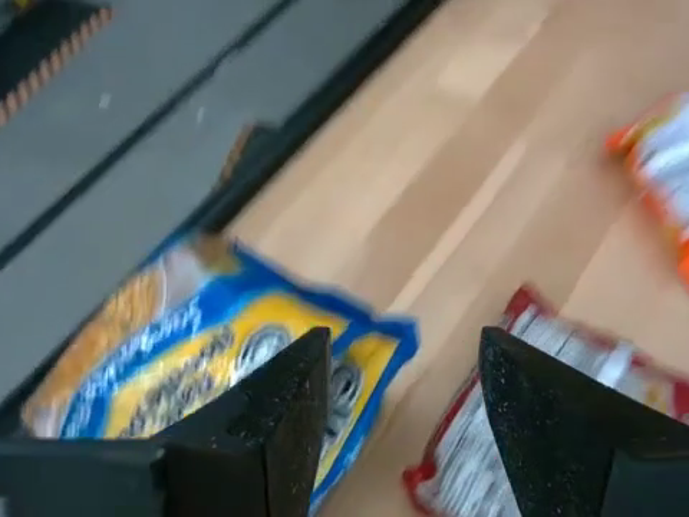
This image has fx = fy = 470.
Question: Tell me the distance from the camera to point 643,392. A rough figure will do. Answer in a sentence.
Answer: It's roughly 24 cm from the lens.

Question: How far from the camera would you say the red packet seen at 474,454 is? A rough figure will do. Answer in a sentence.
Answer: The camera is 23 cm from the red packet seen at 474,454.

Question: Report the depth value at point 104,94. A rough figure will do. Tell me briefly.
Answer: About 185 cm.

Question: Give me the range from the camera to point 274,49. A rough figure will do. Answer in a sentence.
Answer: Point 274,49 sits about 183 cm away.

